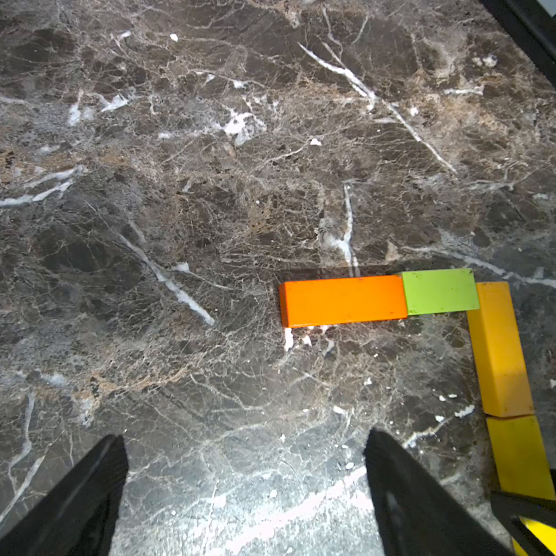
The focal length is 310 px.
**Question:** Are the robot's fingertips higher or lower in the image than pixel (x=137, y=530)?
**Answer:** Higher.

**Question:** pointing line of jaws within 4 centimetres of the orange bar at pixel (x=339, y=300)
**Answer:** No.

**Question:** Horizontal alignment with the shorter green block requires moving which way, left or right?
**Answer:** right

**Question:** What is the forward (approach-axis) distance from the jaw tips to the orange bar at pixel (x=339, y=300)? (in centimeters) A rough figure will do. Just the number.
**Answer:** 12

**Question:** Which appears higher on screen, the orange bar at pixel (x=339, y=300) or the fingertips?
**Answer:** The orange bar at pixel (x=339, y=300).

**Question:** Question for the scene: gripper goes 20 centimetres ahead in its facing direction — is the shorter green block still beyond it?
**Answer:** No.

